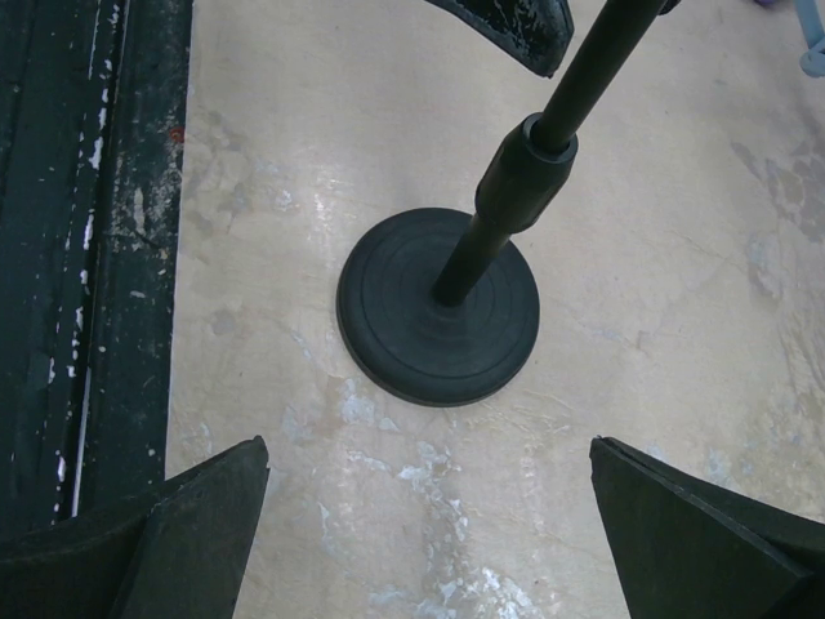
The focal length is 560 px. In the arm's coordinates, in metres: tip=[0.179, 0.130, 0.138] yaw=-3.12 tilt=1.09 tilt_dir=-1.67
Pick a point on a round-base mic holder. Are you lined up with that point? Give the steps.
Round-base mic holder: at (436, 351)
Going straight down, the gripper lands at: (368, 483)
Offset right in the image ≈ 0.030 m
Offset up in the image ≈ 0.063 m
Image right, in the arm's axes = (cos(yaw), sin(yaw)) = (cos(-3.12), sin(-3.12)) = (-1.000, -0.022)
Image up, in the arm's axes = (-sin(yaw), cos(yaw)) = (0.022, -1.000)
Move = offset right × image right + offset up × image up = 0.030 × (-1.000, -0.022) + 0.063 × (0.022, -1.000) = (-0.029, -0.064) m
New position = tip + move = (0.179, 0.130) + (-0.029, -0.064) = (0.150, 0.066) m
Distance to move = √((-0.029)² + (-0.064)²) = 0.070 m
Lined up (within 0.02 m)? 0.070 ≥ 0.02, so no
